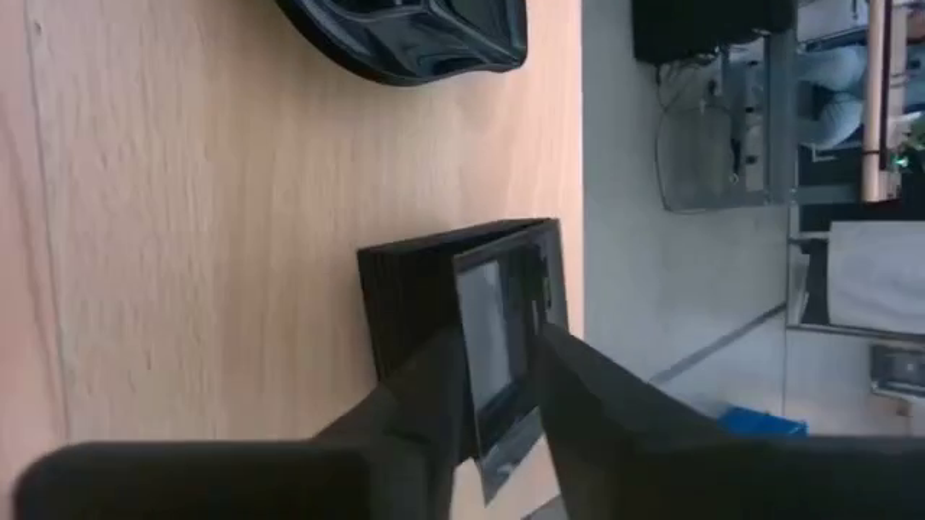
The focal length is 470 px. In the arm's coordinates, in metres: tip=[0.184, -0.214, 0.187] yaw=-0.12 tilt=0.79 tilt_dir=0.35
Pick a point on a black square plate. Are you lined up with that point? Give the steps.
Black square plate: at (412, 289)
Going straight down, the gripper lands at: (392, 320)
Offset right in the picture ≈ -0.005 m (as if seen from straight overhead; perspective puts the point's pixel right of the landing spot)
Offset up in the picture ≈ 0.011 m
Picture right, in the arm's axes = (cos(yaw), sin(yaw)) = (cos(-0.12), sin(-0.12)) = (0.993, -0.120)
Picture up, in the arm's axes = (-sin(yaw), cos(yaw)) = (0.120, 0.993)
Move = offset right · picture right + offset up · picture up = -0.005 · (0.993, -0.120) + 0.011 · (0.120, 0.993) = (-0.004, 0.012) m
New position = tip + move = (0.184, -0.214) + (-0.004, 0.012) = (0.180, -0.202) m
Length of the move = √((-0.004)² + 0.012²) = 0.013 m
Lined up (within 0.02 m)? 0.013 < 0.02, so yes
